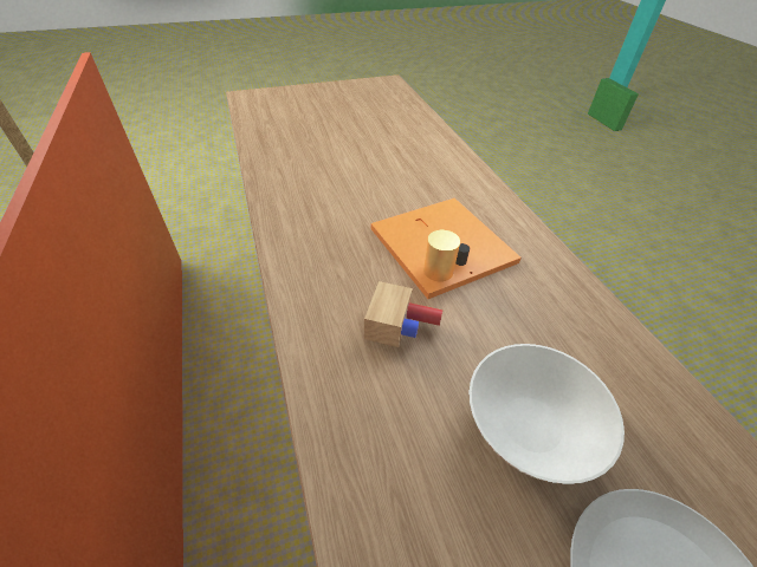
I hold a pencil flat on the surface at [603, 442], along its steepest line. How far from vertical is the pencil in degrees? 33
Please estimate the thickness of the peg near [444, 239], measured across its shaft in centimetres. 5.1
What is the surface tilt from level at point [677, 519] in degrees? 29
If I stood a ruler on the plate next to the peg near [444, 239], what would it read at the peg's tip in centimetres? 6.9
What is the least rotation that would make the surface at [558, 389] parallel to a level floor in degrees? 42
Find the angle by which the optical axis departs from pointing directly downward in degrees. 44
